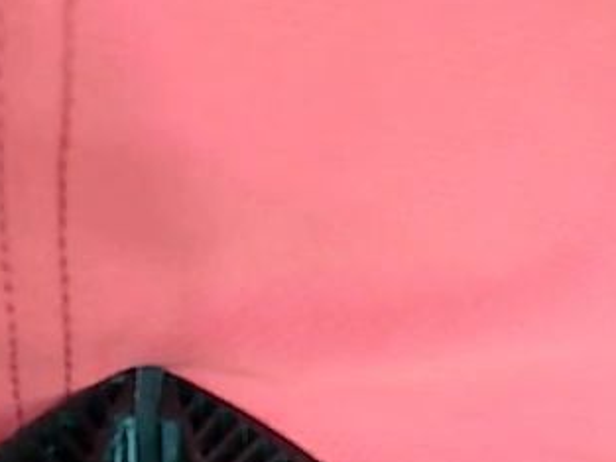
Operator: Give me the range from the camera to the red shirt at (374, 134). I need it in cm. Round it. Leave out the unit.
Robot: 12
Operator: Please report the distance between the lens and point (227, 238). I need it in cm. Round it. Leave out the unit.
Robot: 12
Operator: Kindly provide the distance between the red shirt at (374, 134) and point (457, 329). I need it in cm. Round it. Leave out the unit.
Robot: 3
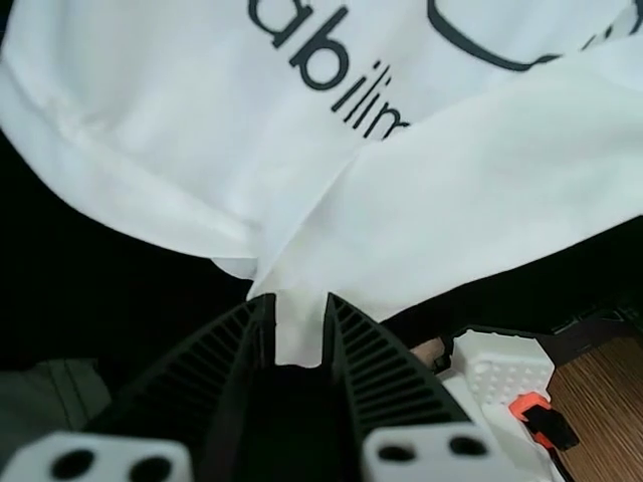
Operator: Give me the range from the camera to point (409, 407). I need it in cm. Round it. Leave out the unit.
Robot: 11
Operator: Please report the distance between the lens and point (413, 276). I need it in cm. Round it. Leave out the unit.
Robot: 19
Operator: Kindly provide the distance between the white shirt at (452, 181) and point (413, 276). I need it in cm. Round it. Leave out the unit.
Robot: 4
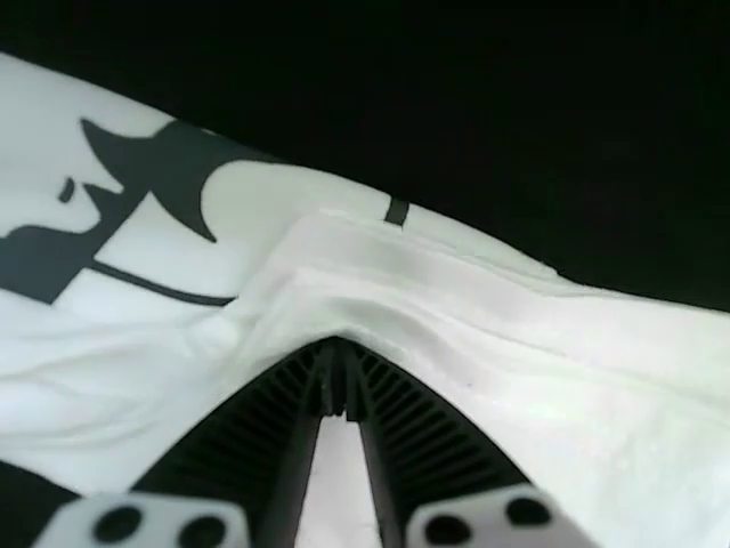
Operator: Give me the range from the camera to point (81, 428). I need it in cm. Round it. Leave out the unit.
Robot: 13
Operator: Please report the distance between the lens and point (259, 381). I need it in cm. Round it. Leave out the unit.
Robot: 11
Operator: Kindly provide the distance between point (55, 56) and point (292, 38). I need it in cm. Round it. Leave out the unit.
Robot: 5
